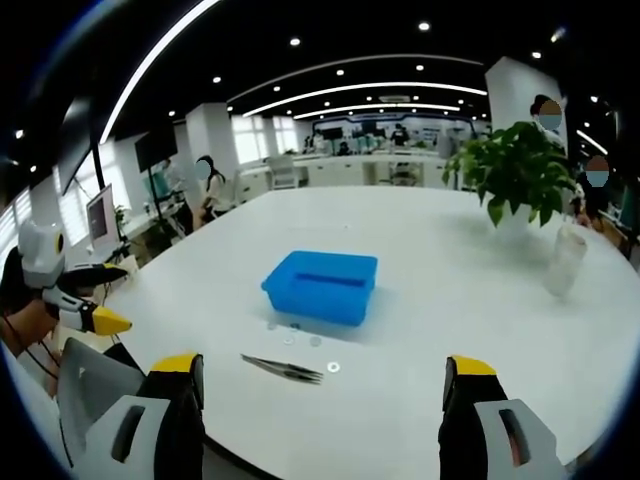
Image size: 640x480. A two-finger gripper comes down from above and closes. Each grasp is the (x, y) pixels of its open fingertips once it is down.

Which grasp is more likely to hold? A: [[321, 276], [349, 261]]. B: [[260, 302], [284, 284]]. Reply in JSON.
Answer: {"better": "A", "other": "slips"}

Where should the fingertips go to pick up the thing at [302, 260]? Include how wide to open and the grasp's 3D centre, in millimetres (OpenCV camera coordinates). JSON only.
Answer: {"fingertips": [[359, 293], [381, 298]], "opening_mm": 37, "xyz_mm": [74, 60, 316]}

